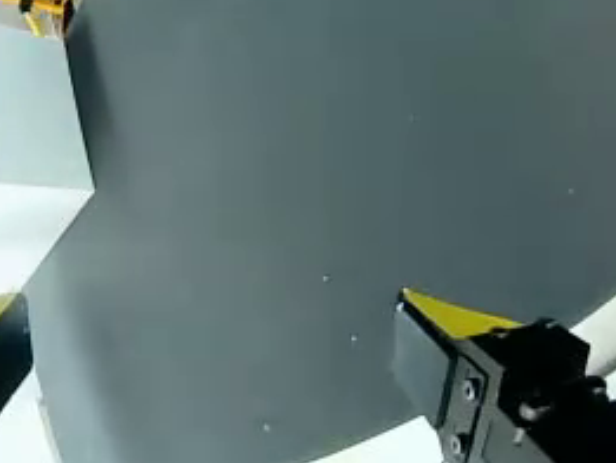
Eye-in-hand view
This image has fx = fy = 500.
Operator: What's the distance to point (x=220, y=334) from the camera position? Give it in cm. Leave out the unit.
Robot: 44.4
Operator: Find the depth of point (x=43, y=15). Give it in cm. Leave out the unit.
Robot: 193.3
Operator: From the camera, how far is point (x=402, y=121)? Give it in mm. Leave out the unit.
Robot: 326
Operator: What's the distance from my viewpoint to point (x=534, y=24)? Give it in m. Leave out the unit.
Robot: 0.262
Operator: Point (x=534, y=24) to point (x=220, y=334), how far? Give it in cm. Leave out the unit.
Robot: 35.4
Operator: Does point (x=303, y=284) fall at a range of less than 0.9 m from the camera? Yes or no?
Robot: yes
